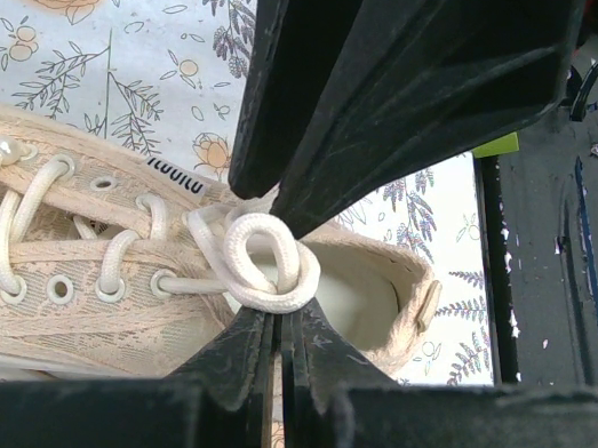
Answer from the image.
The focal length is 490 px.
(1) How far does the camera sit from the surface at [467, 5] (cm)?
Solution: 10.0 centimeters.
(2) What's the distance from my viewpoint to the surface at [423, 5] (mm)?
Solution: 85 millimeters.
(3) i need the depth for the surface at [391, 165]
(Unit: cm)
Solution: 12.7 centimeters.
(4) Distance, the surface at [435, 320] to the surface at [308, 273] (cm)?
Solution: 15.8 centimeters.
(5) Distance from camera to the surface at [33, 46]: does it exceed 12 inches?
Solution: Nope.
